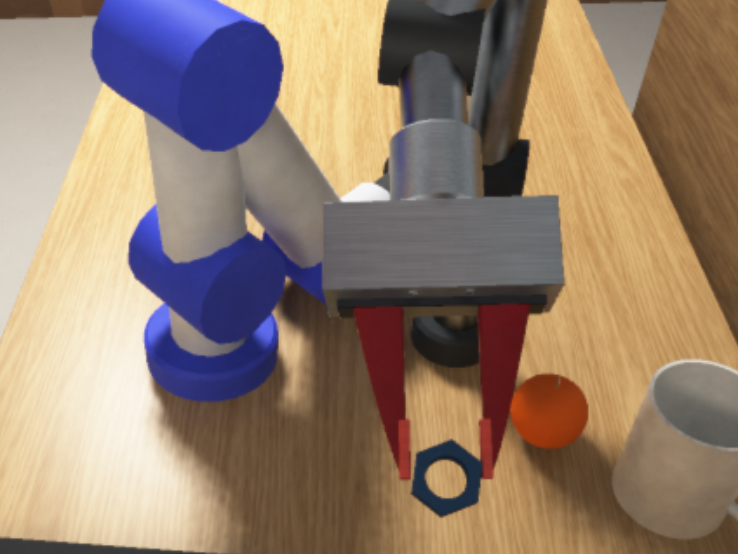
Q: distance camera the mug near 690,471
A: 657 mm
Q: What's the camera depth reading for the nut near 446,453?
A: 522 mm
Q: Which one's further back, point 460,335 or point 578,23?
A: Point 578,23
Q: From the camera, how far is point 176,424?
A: 755 mm
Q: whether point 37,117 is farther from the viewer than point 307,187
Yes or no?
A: Yes
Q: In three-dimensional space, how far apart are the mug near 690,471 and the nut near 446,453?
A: 234 mm
